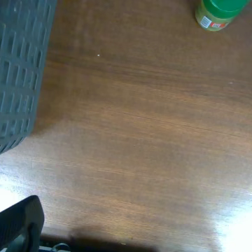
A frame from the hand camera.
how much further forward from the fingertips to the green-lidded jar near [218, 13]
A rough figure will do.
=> 12 inches
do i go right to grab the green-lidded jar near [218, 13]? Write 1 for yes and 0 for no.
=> 1
